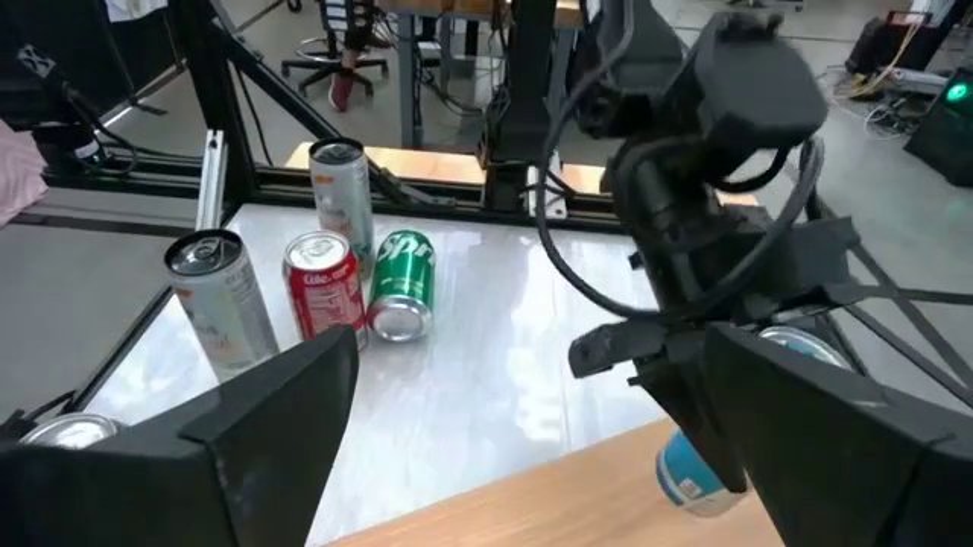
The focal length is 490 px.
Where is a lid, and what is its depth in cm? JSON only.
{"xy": [320, 249], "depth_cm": 43.6}
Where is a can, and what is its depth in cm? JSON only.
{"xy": [207, 260], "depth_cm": 36.6}
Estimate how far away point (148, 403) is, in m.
0.442
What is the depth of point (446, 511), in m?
0.339
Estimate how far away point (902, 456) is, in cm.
6.1
